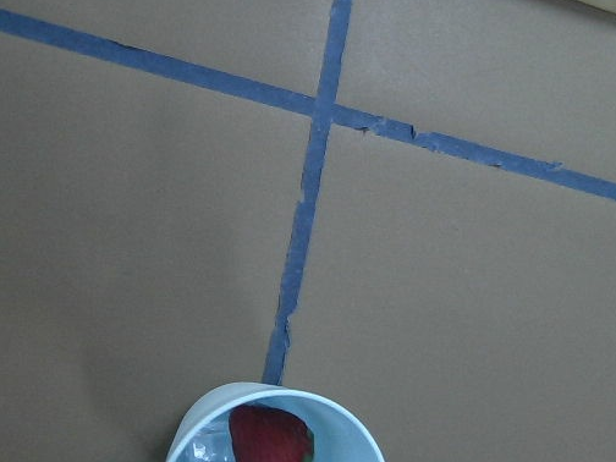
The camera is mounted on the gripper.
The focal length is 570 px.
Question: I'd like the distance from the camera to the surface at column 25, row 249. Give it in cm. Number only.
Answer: 23.7

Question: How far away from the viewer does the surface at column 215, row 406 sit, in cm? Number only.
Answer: 18.3

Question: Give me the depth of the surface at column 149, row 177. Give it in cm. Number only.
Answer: 25.4

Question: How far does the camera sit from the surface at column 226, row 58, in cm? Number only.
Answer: 26.9

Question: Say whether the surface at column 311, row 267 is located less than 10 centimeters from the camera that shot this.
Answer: No.

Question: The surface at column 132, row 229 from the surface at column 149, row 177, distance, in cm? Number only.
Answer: 2.4

